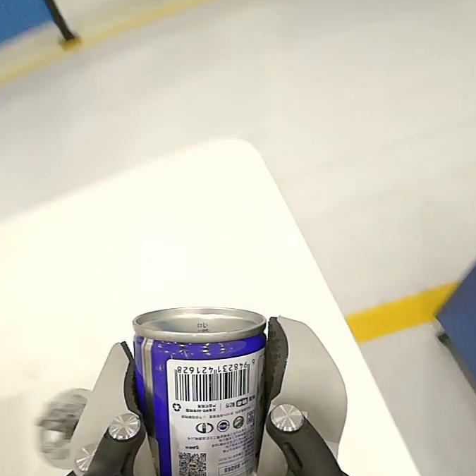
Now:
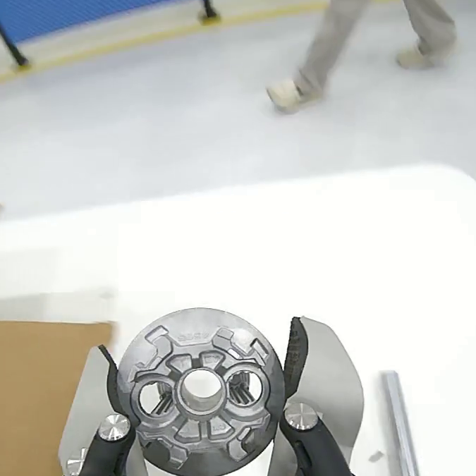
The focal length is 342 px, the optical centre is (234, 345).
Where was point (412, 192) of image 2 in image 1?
[200, 170]
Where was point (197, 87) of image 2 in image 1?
[71, 111]
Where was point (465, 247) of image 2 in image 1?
[247, 210]
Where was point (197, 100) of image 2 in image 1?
[74, 123]
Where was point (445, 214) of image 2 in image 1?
[229, 183]
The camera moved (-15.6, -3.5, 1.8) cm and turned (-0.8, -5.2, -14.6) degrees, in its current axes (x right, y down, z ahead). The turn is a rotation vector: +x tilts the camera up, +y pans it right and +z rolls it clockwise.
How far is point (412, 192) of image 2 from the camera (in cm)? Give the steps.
Match in image 1: (200, 170)
Lens distortion: too large to triangulate
Depth by eye ≈ 37.3 cm
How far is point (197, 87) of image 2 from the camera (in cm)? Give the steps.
Match in image 1: (71, 111)
Lens distortion: too large to triangulate
Depth by eye ≈ 174.4 cm
